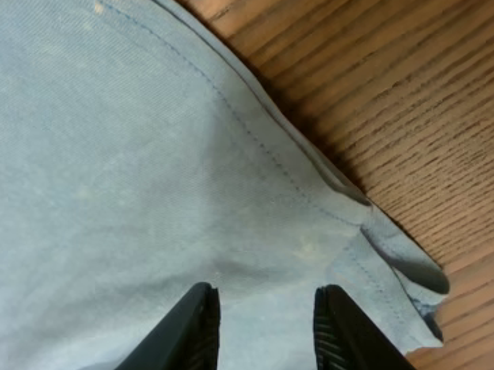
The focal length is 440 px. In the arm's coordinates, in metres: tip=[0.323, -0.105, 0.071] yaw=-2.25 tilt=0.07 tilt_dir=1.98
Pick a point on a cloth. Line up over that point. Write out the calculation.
Cloth: pixel (98, 176)
Going straight down, the gripper lands at: (273, 140)
Gap right in the image ≈ -0.070 m
Gap up in the image ≈ -0.019 m
Image right, in the arm's axes = (cos(yaw), sin(yaw)) = (cos(-2.25), sin(-2.25)) = (-0.628, -0.778)
Image up, in the arm's axes = (-sin(yaw), cos(yaw)) = (0.778, -0.628)
Move = gap right * image right + gap up * image up = -0.070 * (-0.628, -0.778) + (-0.019) * (0.778, -0.628) = (0.029, 0.066) m
Target = tip + move = (0.323, -0.105) + (0.029, 0.066) = (0.352, -0.039) m
Distance to move = sqrt(0.029^2 + 0.066^2) = 0.072 m
Lined up before moving (within 0.02 m)? 0.072 >= 0.02, so no
